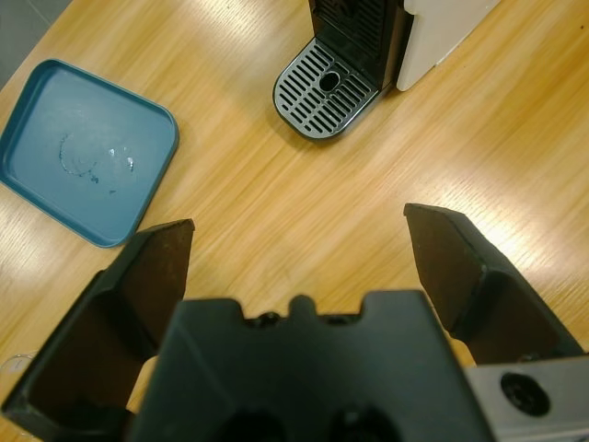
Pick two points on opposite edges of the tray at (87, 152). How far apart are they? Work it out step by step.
Actual span: about 17.1 cm
Opposite edges: (52, 217), (115, 86)
Span in pixels = sqrt((115 - 52)^2 + (217 - 86)^2) = 145 px
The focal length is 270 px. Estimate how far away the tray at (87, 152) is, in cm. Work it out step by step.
Distance from the camera = focal length * actual span / span in pixels = 270 * 17.1 / 145 = 31.8 cm
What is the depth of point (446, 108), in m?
0.26
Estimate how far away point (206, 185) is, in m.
0.29
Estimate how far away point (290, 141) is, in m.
0.28
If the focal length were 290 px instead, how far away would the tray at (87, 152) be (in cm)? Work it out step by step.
Distance from the camera = focal length * actual span / span in pixels = 290 * 17.1 / 145 = 34.2 cm
